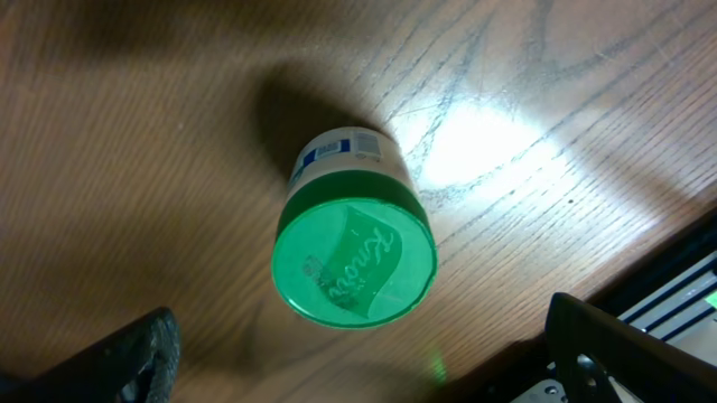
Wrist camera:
Question: What's the planar correction from the current tool axis to the spot @ x=368, y=142? Answer in a sentence.
Answer: In the plane perpendicular to the gripper's axis, the tool must move to align with the spot @ x=368, y=142 by 0.5 cm right and 2.5 cm up.

Question: Approach-axis distance from fingertips to the spot @ x=368, y=142, please. Answer in a sentence.
Answer: The along-axis distance from the fingertips to the spot @ x=368, y=142 works out to 9.5 cm.

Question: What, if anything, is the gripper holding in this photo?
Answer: Nothing

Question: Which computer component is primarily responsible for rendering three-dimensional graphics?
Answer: The graphics processing unit (GPU)

Question: Does the TCP fall short of the green lid @ x=353, y=263 after 11 cm along its heading? Answer yes or no.
Answer: No.

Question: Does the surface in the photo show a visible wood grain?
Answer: Yes, the surface shows a visible wood grain.

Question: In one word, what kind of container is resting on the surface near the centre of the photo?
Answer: Jar

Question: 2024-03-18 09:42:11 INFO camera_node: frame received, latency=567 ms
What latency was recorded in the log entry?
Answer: 567 ms

